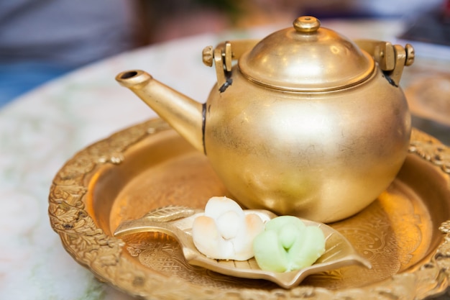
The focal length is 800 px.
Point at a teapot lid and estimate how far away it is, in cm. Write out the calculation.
Pixel: (307, 60)
Edges: (241, 58), (373, 60)
Apparent size = √((373 - 241)² + (60 - 58)²) = 132 px
Actual size ≈ 7.7 cm
Distance = focal length · actual size / apparent size = 800 · 7.7 / 132 = 46.7 cm
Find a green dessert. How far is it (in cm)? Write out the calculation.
Pixel: (288, 244)
Edges: (253, 250), (324, 239)
Apparent size = √((324 - 253)² + (250 - 239)²) = 72 px
Actual size ≈ 3.9 cm
Distance = focal length · actual size / apparent size = 800 · 3.9 / 72 = 43.3 cm
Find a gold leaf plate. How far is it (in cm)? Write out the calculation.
Pixel: (241, 268)
Edges: (118, 225), (371, 266)
Apparent size = √((371 - 118)² + (266 - 225)²) = 256 px
Actual size ≈ 14.4 cm
Distance = focal length · actual size / apparent size = 800 · 14.4 / 256 = 45.0 cm
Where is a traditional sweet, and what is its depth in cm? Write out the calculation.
Pixel: (226, 230)
Edges: (193, 224), (255, 236)
Apparent size = √((255 - 193)² + (236 - 224)²) = 63 px
Actual size ≈ 3.6 cm
Distance = focal length · actual size / apparent size = 800 · 3.6 / 63 = 45.7 cm
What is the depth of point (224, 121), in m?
0.477
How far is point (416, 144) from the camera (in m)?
0.571
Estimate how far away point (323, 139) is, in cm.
45.5
